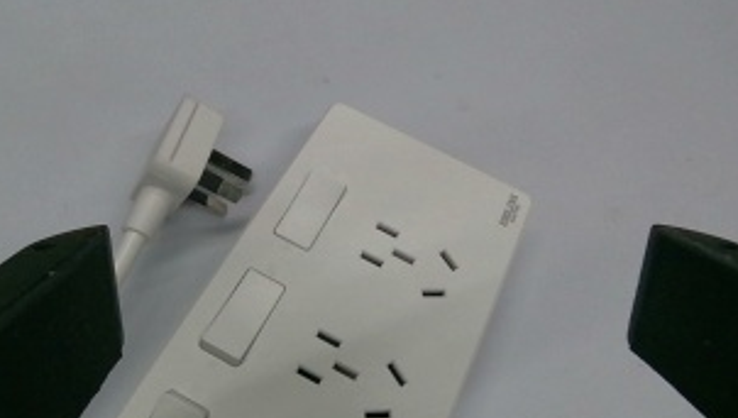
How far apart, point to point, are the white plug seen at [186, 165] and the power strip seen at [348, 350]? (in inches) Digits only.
3.2

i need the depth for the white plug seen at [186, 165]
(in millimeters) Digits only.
174

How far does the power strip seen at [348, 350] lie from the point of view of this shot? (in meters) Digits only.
0.161

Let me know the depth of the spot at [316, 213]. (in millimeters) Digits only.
182

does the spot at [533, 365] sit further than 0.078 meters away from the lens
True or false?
true

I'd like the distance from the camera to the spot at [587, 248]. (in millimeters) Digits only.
224

